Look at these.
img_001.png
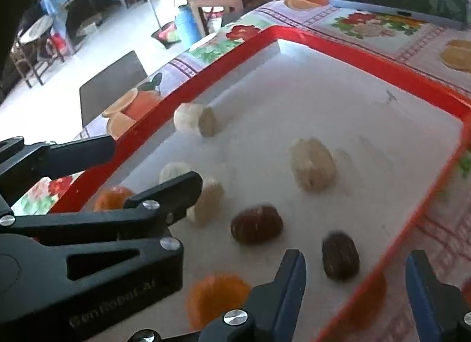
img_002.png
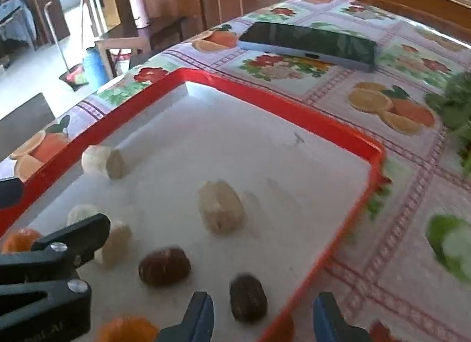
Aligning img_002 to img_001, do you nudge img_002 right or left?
right
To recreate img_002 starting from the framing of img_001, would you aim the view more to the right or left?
right
